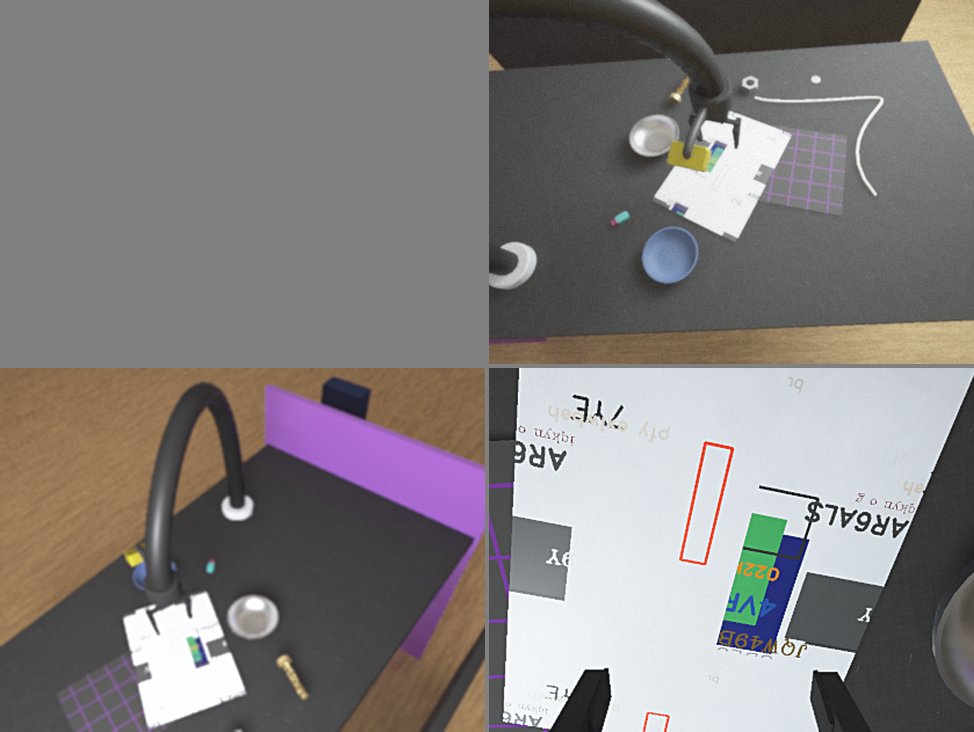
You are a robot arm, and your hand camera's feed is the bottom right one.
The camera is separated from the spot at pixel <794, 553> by 24.4 centimeters.
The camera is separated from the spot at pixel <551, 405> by 20.1 centimeters.
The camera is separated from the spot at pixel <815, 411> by 20.9 centimeters.
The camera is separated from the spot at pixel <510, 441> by 20.8 centimeters.
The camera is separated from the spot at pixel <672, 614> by 25.8 centimeters.
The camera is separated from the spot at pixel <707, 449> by 21.5 centimeters.
